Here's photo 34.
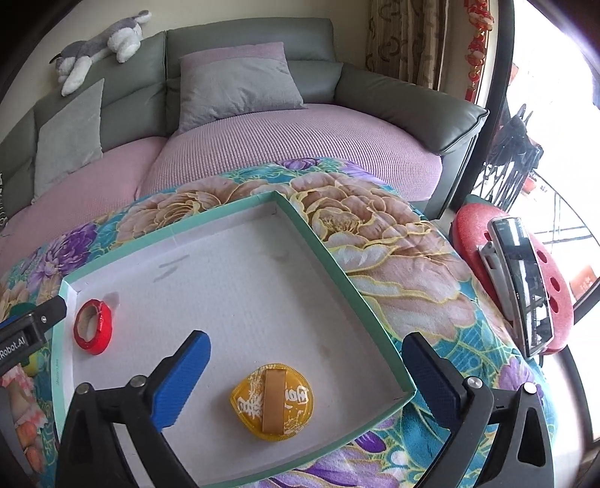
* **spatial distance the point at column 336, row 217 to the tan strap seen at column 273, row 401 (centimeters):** 19.8
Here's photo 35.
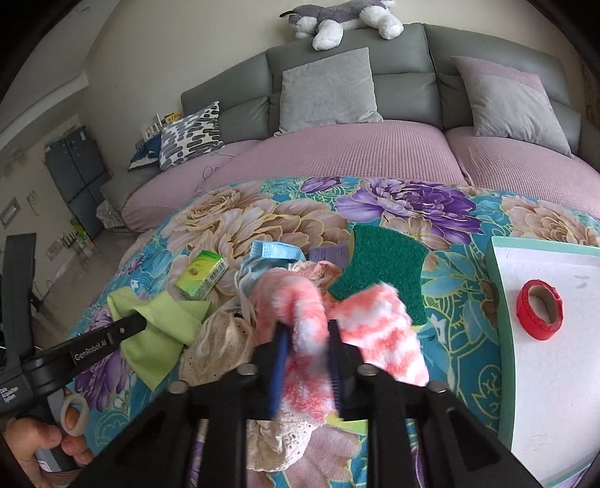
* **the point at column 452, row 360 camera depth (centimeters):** 13.9
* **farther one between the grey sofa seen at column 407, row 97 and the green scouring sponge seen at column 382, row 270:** grey sofa
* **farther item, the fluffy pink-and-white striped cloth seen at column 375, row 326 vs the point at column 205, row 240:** point at column 205, row 240
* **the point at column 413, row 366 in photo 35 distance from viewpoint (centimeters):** 10.7
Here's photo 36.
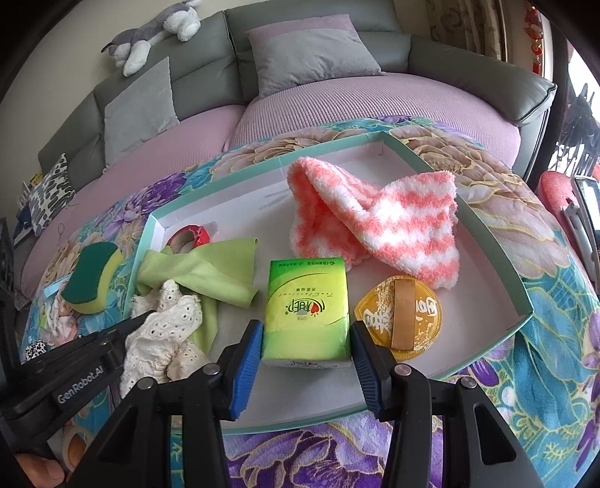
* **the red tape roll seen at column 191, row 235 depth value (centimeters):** 21.2
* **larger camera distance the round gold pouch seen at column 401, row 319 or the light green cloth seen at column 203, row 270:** light green cloth
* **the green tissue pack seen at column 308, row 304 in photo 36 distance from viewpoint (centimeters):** 12.6
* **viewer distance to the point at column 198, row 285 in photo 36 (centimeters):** 14.4
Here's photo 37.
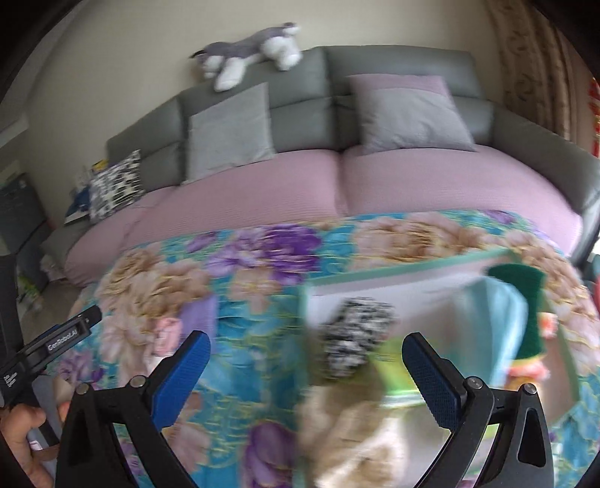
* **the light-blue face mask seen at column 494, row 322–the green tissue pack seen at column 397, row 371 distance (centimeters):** 8.4
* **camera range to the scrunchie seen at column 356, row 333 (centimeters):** 18.0
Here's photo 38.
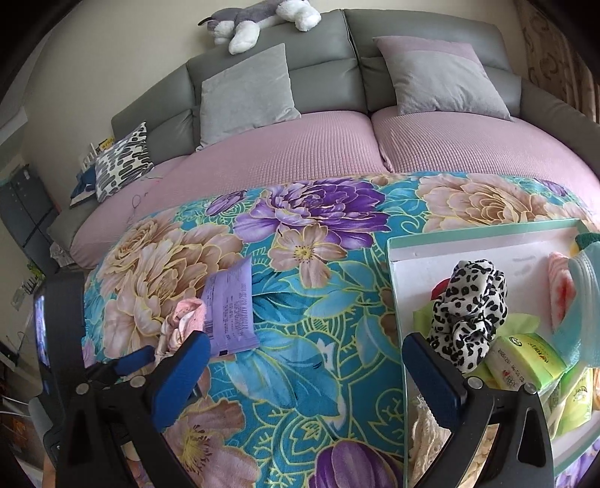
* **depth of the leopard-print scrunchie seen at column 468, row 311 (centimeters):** 10.4
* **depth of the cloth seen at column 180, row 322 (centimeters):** 17.3
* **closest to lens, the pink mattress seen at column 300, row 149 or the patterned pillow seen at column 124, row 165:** pink mattress
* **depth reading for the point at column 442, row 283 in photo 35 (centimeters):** 18.9
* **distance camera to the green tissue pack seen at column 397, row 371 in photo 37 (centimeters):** 15.5
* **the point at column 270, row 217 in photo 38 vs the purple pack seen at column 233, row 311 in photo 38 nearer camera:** purple pack seen at column 233, row 311 in photo 38
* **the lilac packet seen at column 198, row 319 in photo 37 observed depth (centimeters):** 27.4
